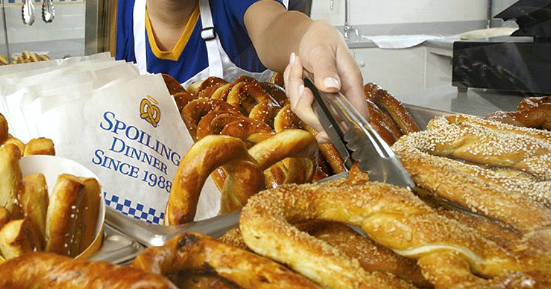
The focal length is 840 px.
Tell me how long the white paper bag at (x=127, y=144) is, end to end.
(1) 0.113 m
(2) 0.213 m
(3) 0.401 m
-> (2) 0.213 m
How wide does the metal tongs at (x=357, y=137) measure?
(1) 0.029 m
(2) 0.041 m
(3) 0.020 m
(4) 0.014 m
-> (2) 0.041 m
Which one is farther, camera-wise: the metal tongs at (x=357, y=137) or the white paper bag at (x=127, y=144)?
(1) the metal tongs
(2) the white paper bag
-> (2) the white paper bag
